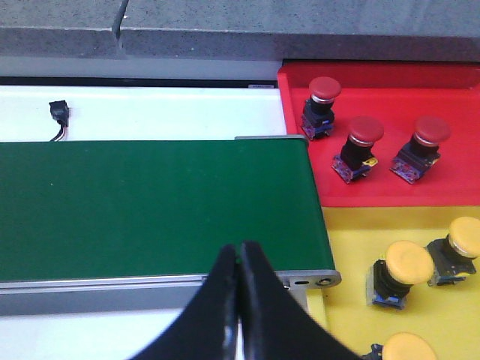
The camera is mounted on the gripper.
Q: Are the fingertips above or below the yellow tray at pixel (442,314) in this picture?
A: above
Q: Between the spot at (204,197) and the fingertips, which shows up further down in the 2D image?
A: the fingertips
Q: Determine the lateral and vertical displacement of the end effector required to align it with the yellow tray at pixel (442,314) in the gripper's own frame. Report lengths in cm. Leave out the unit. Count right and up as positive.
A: [18.7, -17.6]
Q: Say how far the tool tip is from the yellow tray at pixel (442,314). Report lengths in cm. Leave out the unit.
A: 31.4
